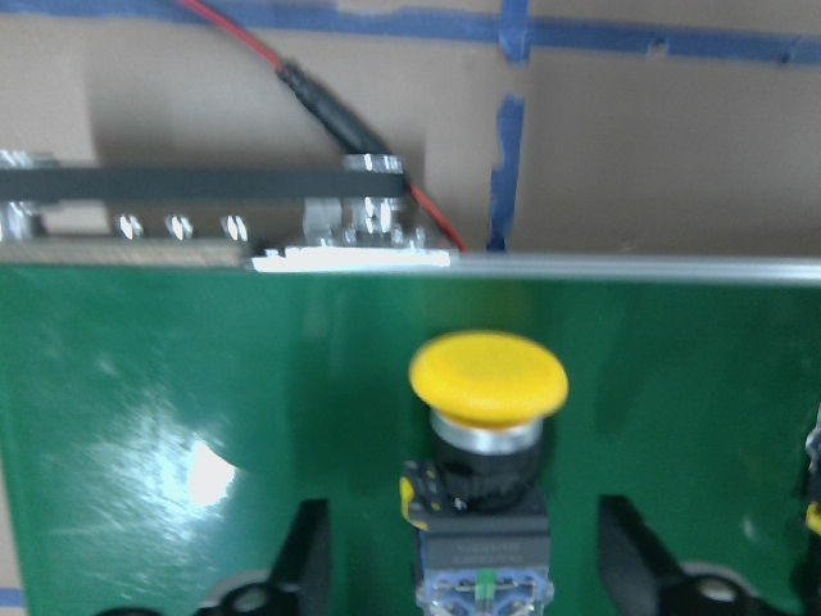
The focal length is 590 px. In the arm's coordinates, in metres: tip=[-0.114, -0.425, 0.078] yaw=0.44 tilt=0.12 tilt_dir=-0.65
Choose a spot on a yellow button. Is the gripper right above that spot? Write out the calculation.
Yellow button: pixel (489, 379)
Where the gripper would land: (460, 523)
Error right in the image ≈ 0.008 m
Error up in the image ≈ 0.039 m
Image right, in the arm's axes = (cos(yaw), sin(yaw)) = (cos(0.44), sin(0.44)) = (0.905, 0.426)
Image up, in the arm's axes = (-sin(yaw), cos(yaw)) = (-0.426, 0.905)
Move = error right × image right + error up × image up = 0.008 × (0.905, 0.426) + 0.039 × (-0.426, 0.905) = (-0.009, 0.039) m
Target = tip + move = (-0.114, -0.425) + (-0.009, 0.039) = (-0.123, -0.386) m
Length of the move = √((-0.009)² + 0.039²) = 0.040 m
Lined up (within 0.02 m)? 0.040 ≥ 0.02, so no
